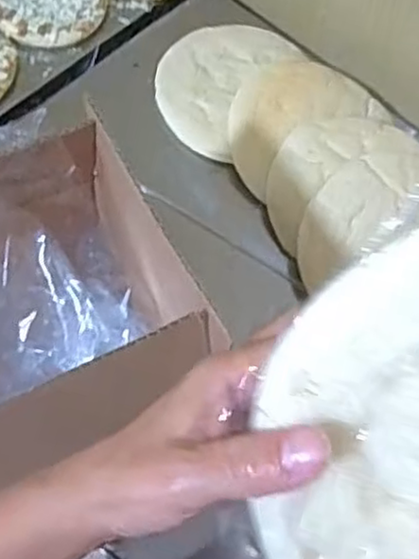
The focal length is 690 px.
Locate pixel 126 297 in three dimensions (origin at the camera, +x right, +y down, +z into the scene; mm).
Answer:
(-69, 15, 577)

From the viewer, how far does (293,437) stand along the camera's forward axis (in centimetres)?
23.0

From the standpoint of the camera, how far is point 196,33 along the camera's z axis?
0.889 meters

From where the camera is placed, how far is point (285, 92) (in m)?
0.811

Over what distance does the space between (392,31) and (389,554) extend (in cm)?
71.5

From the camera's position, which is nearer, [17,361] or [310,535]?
[310,535]

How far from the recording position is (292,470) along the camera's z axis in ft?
0.745

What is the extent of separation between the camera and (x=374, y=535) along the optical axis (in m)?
0.259

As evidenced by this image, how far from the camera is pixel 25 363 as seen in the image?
58.7 centimetres

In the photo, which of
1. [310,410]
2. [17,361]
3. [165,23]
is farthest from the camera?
[165,23]

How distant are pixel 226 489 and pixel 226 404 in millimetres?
36

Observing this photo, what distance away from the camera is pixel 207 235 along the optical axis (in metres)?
0.787

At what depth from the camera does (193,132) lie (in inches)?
31.65

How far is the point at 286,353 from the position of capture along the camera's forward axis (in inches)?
9.25

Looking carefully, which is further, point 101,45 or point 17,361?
point 101,45

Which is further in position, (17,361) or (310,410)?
(17,361)

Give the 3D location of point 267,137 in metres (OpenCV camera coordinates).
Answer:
(0.067, -0.165, 0.798)

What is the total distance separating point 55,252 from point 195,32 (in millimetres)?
430

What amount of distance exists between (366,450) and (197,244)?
0.551m

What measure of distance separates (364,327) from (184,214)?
1.873 ft

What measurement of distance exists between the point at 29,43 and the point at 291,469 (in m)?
0.781

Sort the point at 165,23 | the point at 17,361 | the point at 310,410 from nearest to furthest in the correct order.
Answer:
1. the point at 310,410
2. the point at 17,361
3. the point at 165,23

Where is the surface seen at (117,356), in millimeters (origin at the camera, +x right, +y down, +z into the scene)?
(-57, 47, 432)
